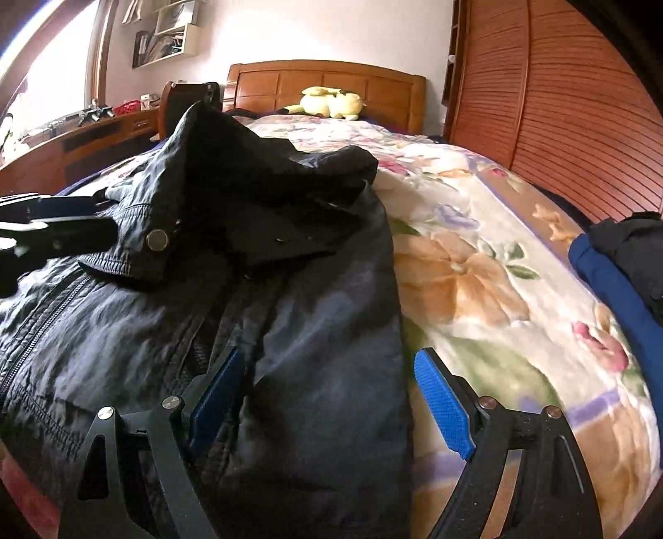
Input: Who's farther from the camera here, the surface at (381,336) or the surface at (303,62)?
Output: surface at (303,62)
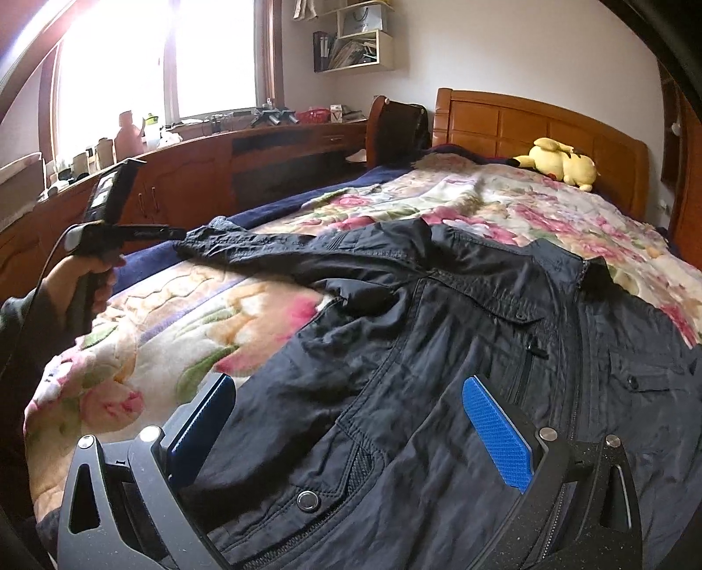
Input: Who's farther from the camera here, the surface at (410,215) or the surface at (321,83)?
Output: surface at (321,83)
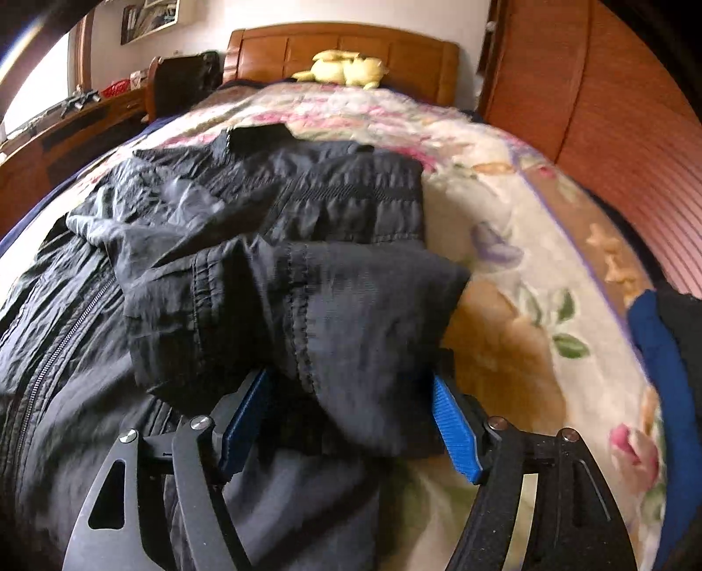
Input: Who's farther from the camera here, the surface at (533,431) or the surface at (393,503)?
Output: surface at (533,431)
